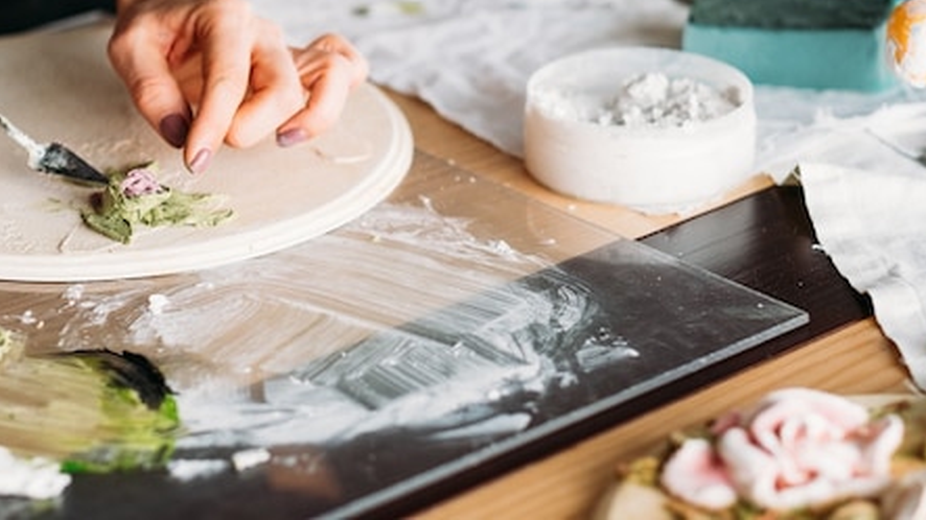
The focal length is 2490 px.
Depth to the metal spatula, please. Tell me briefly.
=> Close to 117.1 centimeters.
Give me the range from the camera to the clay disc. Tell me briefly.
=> Looks like 114.1 centimeters.
